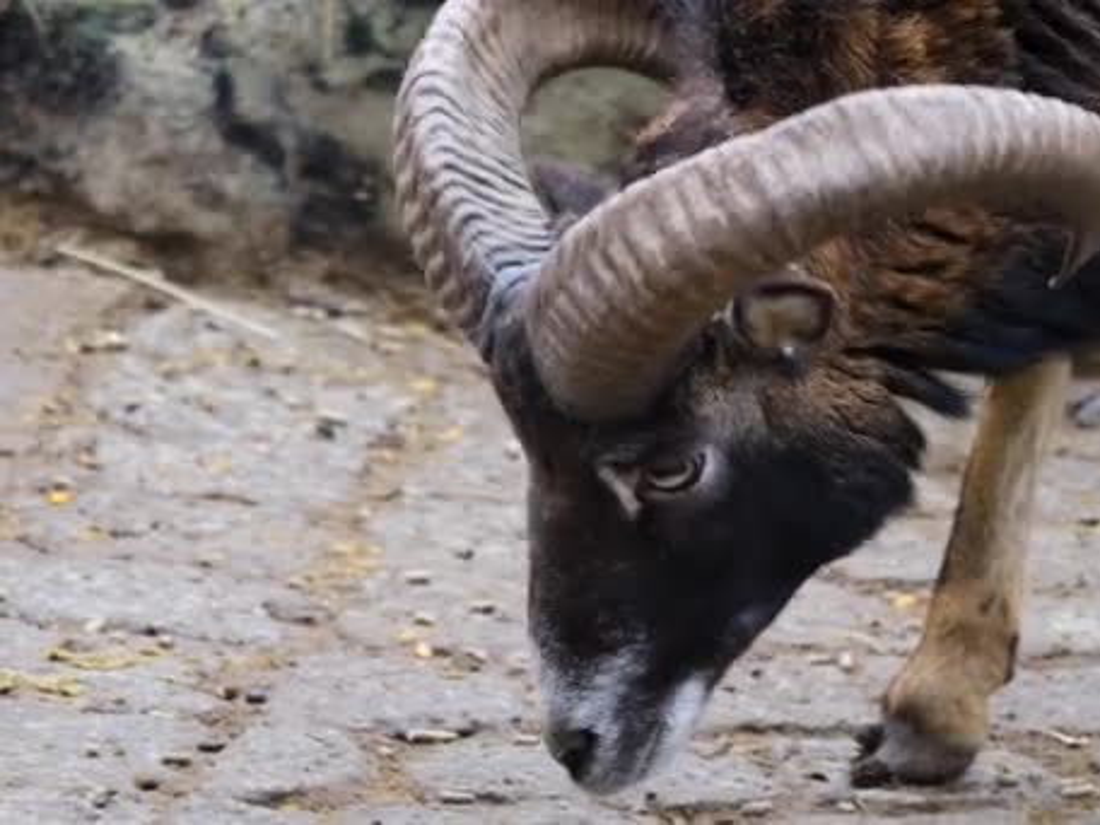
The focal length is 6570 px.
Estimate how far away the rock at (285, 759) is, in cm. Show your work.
Edge pixels: (202, 784), (358, 743)
Actual size ≈ 29.4 cm
Size in the image = √((358 - 202)² + (784 - 743)²) = 161 px
Distance from the camera = focal length × actual size / size in the image = 6570 × 29.4 / 161 = 1199.7 cm
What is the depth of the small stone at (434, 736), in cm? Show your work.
Edge pixels: (401, 736), (460, 736)
Actual size ≈ 11.2 cm
Size in the image = 460 - 401 = 59 px
Distance from the camera = focal length × actual size / size in the image = 6570 × 11.2 / 59 = 1247.2 cm
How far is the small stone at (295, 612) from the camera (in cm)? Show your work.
Edge pixels: (260, 607), (323, 617)
Actual size ≈ 14.0 cm
Size in the image = √((323 - 260)² + (617 - 607)²) = 64 px
Distance from the camera = focal length × actual size / size in the image = 6570 × 14.0 / 64 = 1437.2 cm
